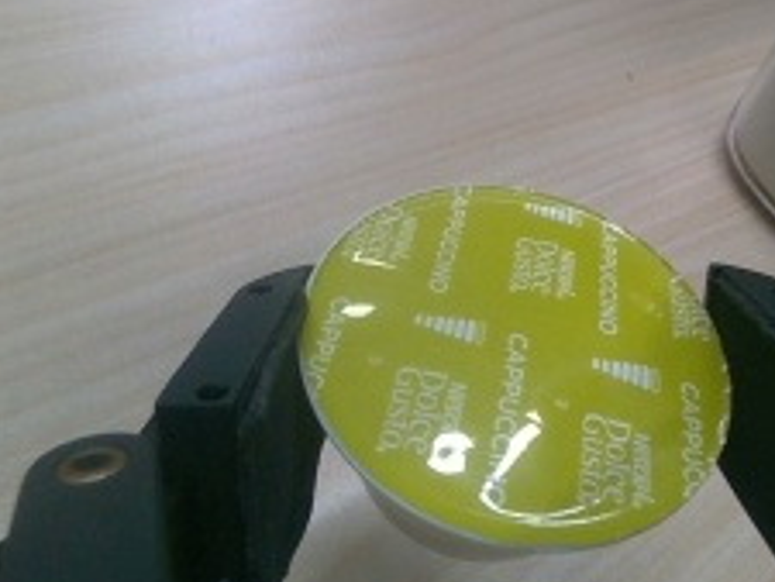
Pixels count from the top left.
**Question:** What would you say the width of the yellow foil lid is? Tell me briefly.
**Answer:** That'd be about 0.048 m.

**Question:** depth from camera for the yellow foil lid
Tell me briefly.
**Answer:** Depth: 0.083 m.

